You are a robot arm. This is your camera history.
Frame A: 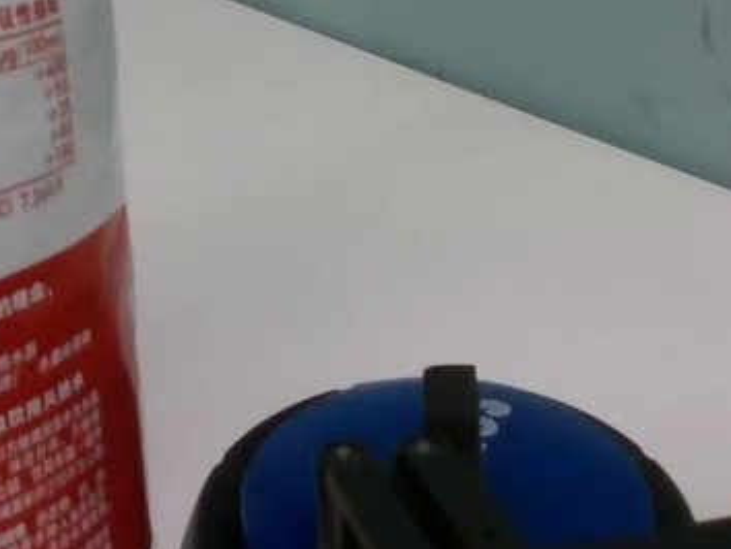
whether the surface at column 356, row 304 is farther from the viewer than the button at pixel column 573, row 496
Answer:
Yes
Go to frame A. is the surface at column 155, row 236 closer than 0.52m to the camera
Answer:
Yes
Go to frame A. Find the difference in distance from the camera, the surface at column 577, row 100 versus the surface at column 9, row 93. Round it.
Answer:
Estimated 0.30m.
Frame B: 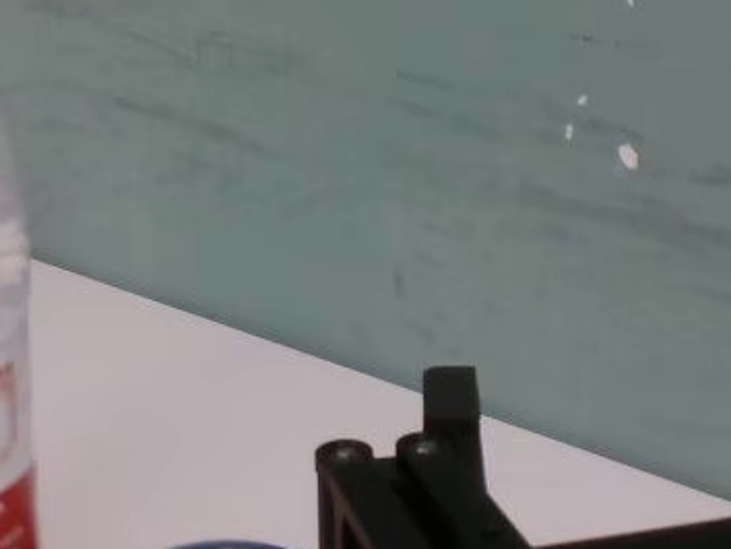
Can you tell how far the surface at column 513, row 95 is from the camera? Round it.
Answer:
It's 0.49m away.
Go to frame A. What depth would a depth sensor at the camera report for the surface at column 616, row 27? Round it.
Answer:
It's roughly 0.41m from the lens.
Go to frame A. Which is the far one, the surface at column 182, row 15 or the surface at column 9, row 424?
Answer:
Probably the surface at column 182, row 15.
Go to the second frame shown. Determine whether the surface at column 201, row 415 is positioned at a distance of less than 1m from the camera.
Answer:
Yes
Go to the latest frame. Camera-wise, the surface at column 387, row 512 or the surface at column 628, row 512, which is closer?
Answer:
the surface at column 387, row 512
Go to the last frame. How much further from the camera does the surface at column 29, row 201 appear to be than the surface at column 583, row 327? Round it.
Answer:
Close to 0.22m.
